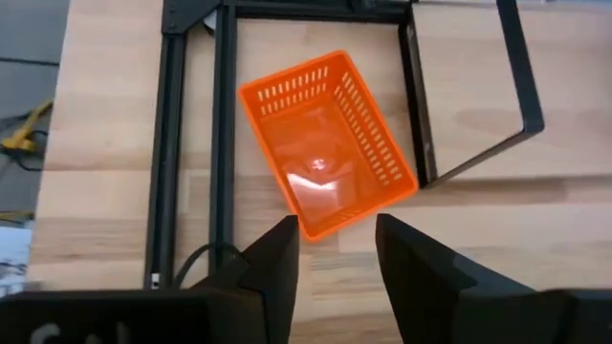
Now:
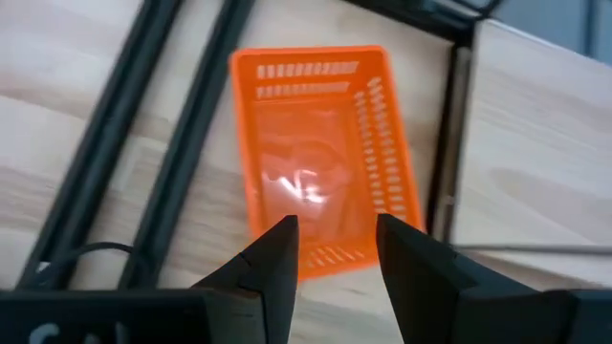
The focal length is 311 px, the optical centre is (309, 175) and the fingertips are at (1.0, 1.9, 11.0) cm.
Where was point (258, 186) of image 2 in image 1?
[285, 181]
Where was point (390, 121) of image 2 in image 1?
[365, 102]
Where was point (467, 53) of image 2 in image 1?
[410, 30]
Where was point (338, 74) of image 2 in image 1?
[316, 79]
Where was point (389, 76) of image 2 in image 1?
[353, 70]
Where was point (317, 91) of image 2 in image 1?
[305, 97]
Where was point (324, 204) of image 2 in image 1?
[338, 180]
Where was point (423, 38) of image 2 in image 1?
[375, 29]
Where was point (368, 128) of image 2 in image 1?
[351, 112]
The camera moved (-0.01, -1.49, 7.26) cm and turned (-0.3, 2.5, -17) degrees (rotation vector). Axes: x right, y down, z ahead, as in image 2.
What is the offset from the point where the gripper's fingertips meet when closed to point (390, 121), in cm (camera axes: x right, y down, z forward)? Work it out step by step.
Match in image 1: (365, 102)
Lens distortion: small
With the camera's turn undone = (365, 102) rotated by (0.3, -2.5, 17) degrees = (370, 118)
Parallax in x = 370 - 390 = -20 px
Pixels from centre = 370 - 309 = 61 px
Depth = (focal length * move right - pixels from centre * move ahead) / parallax = (311 * (-0.01) - 61 * 7.26) / (-20) = (-3.11 - 442.86) / (-20) = -445.97 / (-20) = 22.3 cm
Right of the camera = (x - centre x) * depth / focal length = (390 - 309) * 22.3 / 311 = 5.8 cm
Down from the camera = (y - centre y) * depth / focal length = (121 - 175) * 22.3 / 311 = -3.9 cm
From the fingertips = (right, down, depth) - fingertips = (5.8, -3.9, 22.3) - (1.0, 1.9, 11.0) = (4.8, -5.8, 11.3) cm
If I closed now, would that point be between the fingertips? no
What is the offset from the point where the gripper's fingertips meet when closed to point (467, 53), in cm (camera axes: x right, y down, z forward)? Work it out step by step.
Match in image 1: (410, 30)
Lens distortion: small
With the camera's turn undone = (410, 30) rotated by (0.3, -2.5, 17) degrees = (433, 64)
Parallax in x = 433 - 467 = -34 px
Pixels from centre = 433 - 309 = 124 px
Depth = (focal length * move right - pixels from centre * move ahead) / parallax = (311 * (-0.01) - 124 * 7.26) / (-34) = (-3.11 - 900.24) / (-34) = -903.35 / (-34) = 26.6 cm
Right of the camera: about 13.7 cm
Down from the camera: about -10.6 cm
From the fingertips = (right, down, depth) - fingertips = (13.7, -10.6, 26.6) - (1.0, 1.9, 11.0) = (12.7, -12.5, 15.6) cm
If I closed now, would that point be between the fingertips? no
